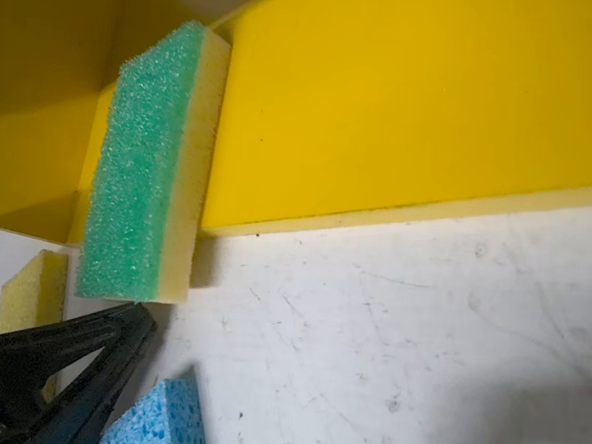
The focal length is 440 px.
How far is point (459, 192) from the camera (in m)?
0.12
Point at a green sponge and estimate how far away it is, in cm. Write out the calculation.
Location: (167, 98)
Opposite edges: (128, 299), (177, 29)
Span in pixels = sqrt((177 - 128)**2 + (299 - 29)**2) = 274 px
Real span ~ 11.7 cm
Depth = focal length * real span / span in pixels = 440 * 11.7 / 274 = 18.8 cm
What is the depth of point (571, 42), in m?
0.11
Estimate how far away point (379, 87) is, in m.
0.15
